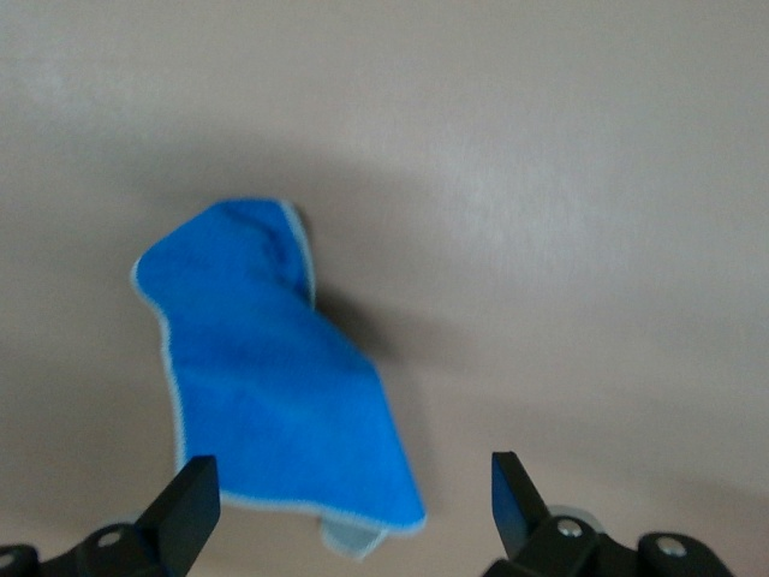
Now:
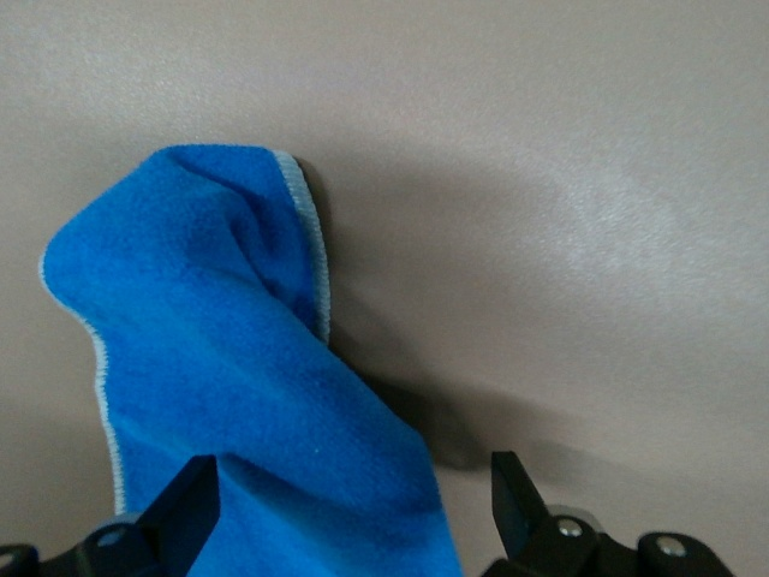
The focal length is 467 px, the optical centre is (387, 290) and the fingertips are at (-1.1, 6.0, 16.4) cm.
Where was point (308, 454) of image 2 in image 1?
[311, 375]
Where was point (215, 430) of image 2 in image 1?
[253, 367]
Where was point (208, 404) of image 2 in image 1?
[247, 351]
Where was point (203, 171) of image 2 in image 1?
[242, 215]
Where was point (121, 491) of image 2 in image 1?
[180, 415]
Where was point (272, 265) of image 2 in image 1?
[282, 268]
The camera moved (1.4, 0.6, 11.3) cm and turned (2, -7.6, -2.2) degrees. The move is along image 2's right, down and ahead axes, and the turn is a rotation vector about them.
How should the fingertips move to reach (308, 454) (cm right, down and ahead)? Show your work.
Match in image 1: (311, 375)
Lens distortion: small
With the camera's turn undone = (311, 375) rotated by (-2, 7.6, 2.2) degrees = (370, 389)
Parallax in y = 389 - 454 = -65 px
Pixels from centre = 389 - 290 = 99 px
Depth = (focal length * move down - pixels from centre * move ahead) / parallax = (467 * 0.6 - 99 * 11.3) / (-65) = (280.2 - 1118.7) / (-65) = -838.5 / (-65) = 12.9 cm
Right of the camera = (x - centre x) * depth / focal length = (308 - 387) * 12.9 / 467 = -2.2 cm
Down from the camera = (y - centre y) * depth / focal length = (454 - 290) * 12.9 / 467 = 4.5 cm
From the fingertips = (right, down, depth) - fingertips = (-2.2, 4.5, 12.9) - (-1.1, 6.0, 16.4) = (-1.1, -1.5, -3.5) cm
Between the fingers? no
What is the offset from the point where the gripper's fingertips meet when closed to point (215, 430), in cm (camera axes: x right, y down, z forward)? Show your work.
Match in image 1: (253, 367)
Lens distortion: small
With the camera's turn undone = (253, 367) rotated by (-2, 7.6, 2.2) degrees = (314, 377)
Parallax in x = 314 - 215 = 99 px
Pixels from centre = 314 - 387 = -73 px
Depth = (focal length * move right - pixels from centre * move ahead) / parallax = (467 * 1.4 - (-73) * 11.3) / 99 = (653.8 - (-824.9)) / 99 = 1478.7 / 99 = 14.9 cm
Right of the camera = (x - centre x) * depth / focal length = (215 - 387) * 14.9 / 467 = -5.5 cm
Down from the camera = (y - centre y) * depth / focal length = (430 - 290) * 14.9 / 467 = 4.5 cm
From the fingertips = (right, down, depth) - fingertips = (-5.5, 4.5, 14.9) - (-1.1, 6.0, 16.4) = (-4.4, -1.5, -1.5) cm
Between the fingers? maybe
